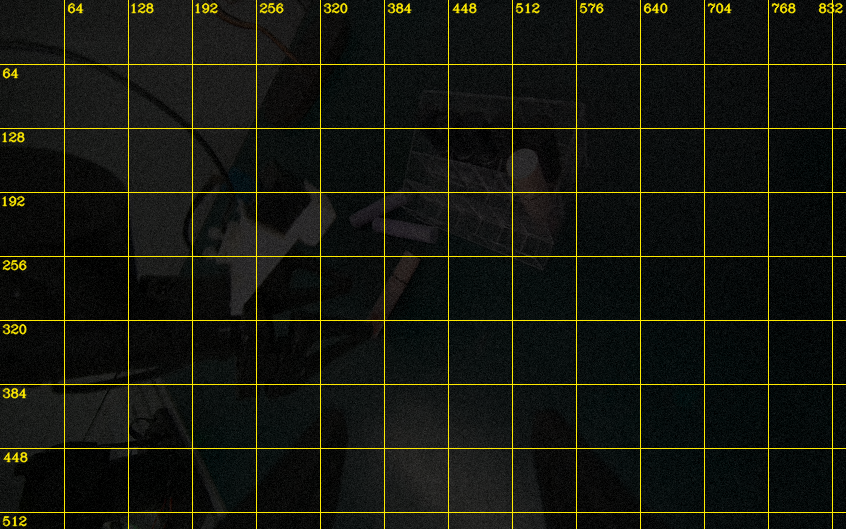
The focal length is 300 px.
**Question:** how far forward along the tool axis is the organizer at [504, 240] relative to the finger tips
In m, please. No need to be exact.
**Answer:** 0.19 m

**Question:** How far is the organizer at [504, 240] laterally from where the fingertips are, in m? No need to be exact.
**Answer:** right by 0.07 m

